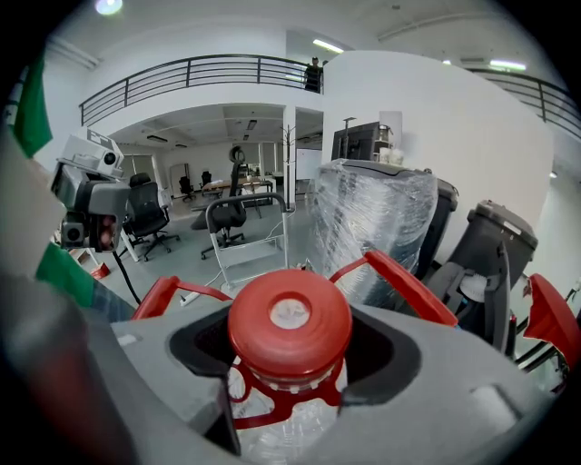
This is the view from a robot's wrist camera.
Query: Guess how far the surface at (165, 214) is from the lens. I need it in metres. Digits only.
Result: 1.56
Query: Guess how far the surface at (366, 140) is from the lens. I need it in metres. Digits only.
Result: 1.56
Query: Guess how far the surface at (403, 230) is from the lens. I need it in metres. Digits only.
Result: 0.48
